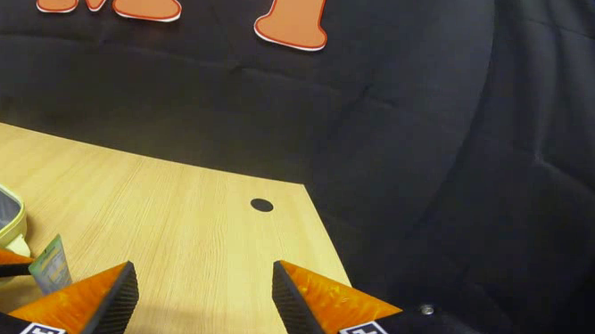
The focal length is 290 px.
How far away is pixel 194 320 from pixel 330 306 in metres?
0.26

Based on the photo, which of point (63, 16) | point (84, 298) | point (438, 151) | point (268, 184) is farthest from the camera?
point (438, 151)

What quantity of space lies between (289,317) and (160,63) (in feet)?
1.77

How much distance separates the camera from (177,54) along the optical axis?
1.555ft

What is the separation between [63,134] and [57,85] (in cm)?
14.8

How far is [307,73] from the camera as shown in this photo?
0.55 meters

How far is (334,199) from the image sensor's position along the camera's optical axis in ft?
2.49

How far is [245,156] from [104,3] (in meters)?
0.49

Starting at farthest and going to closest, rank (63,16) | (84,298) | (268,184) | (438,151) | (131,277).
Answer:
(438,151), (268,184), (63,16), (131,277), (84,298)

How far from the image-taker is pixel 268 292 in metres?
0.38

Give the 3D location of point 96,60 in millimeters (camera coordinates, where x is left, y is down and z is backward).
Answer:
(392, -249, -435)

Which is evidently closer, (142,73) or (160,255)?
(160,255)

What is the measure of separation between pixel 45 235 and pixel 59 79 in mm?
407

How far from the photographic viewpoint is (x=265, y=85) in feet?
1.81

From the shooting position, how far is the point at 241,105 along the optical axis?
56.7 centimetres

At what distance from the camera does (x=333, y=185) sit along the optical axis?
732 mm

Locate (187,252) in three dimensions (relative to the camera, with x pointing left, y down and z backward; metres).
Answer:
(0.155, 0.151, -0.392)

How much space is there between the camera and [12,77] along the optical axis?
0.39 meters

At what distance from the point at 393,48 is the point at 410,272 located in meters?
0.72

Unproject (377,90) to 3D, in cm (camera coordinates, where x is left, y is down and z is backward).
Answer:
(-18.9, -18.3, -60.5)

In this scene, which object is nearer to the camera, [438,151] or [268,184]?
[268,184]

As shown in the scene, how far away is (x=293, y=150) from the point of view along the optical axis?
2.146 feet

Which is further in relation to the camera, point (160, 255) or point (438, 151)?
point (438, 151)
